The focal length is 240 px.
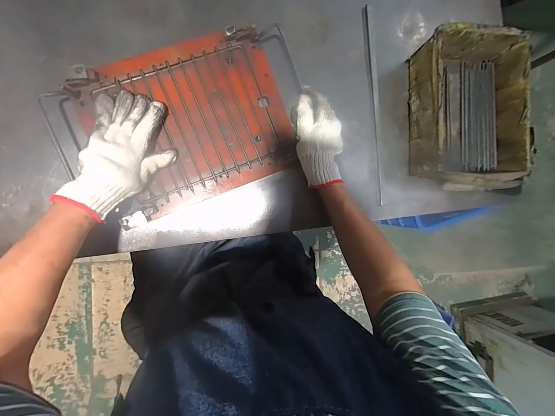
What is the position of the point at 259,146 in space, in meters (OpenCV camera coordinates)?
(-0.030, -0.103, 0.409)

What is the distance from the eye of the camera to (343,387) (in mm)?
207

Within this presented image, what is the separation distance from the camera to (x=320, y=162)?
378 mm

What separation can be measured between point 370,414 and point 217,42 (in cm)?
50.4

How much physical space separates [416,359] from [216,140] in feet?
1.26

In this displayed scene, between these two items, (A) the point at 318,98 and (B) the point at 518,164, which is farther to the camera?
(B) the point at 518,164

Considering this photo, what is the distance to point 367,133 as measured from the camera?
441mm

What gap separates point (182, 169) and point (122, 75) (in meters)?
0.16

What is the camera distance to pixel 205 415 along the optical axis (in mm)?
188

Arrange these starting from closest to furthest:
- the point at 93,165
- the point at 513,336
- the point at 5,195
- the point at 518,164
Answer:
1. the point at 93,165
2. the point at 5,195
3. the point at 518,164
4. the point at 513,336

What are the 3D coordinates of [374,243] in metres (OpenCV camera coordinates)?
(0.141, 0.052, 0.355)

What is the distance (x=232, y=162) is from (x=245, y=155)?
0.02 metres

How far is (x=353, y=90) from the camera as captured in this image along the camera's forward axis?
43.7 cm

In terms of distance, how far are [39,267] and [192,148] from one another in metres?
0.24

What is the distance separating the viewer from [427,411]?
191 millimetres

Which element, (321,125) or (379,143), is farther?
(379,143)

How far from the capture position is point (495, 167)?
45.2 centimetres

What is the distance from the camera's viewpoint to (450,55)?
44.7 cm

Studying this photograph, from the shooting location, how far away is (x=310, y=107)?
1.207 feet

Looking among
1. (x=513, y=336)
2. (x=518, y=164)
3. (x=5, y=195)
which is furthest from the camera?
(x=513, y=336)

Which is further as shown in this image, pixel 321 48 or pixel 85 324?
pixel 85 324

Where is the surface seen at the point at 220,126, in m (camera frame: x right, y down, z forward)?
(-0.092, -0.133, 0.397)

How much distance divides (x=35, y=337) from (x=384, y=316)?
394mm
